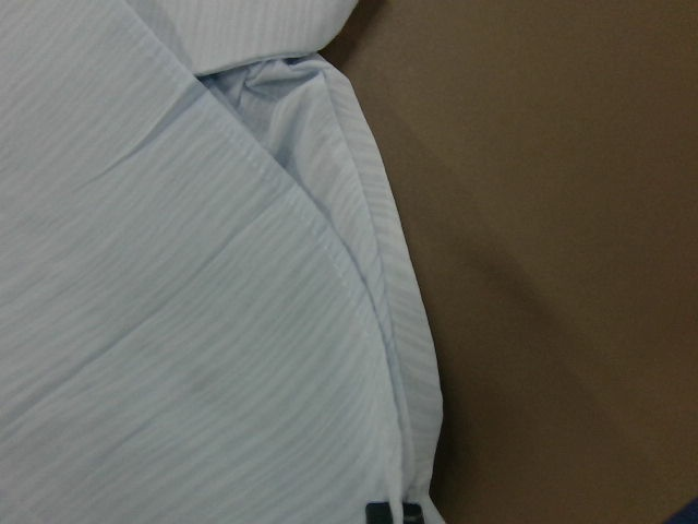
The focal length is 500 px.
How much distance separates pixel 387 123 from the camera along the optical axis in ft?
0.628

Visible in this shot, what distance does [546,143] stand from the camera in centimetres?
18.1

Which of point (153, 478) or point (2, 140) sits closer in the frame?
point (153, 478)

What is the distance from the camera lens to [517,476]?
17.0cm

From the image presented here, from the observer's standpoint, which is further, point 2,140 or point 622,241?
point 2,140

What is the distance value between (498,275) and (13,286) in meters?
0.192

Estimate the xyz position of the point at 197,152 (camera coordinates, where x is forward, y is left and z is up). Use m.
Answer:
(0.200, 0.060, 0.043)

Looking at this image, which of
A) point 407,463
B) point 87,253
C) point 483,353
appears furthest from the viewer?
point 87,253

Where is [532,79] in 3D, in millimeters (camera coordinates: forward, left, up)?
(184, -67, 66)

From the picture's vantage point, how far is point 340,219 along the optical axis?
0.618ft

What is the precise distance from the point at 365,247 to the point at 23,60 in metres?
0.174

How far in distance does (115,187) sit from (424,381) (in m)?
0.144

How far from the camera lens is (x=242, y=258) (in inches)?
7.60

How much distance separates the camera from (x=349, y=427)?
0.573 feet

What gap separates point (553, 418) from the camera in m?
0.171

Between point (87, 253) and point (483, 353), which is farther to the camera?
point (87, 253)

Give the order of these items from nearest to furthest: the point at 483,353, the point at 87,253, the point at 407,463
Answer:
the point at 407,463 → the point at 483,353 → the point at 87,253

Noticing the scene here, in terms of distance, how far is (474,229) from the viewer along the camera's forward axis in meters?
0.182

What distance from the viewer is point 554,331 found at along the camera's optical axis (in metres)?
0.173

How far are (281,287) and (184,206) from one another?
0.051 meters

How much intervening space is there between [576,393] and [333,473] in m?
0.087

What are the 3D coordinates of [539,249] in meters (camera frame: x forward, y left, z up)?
(0.177, -0.066, 0.004)

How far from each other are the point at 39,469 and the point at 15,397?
30 millimetres
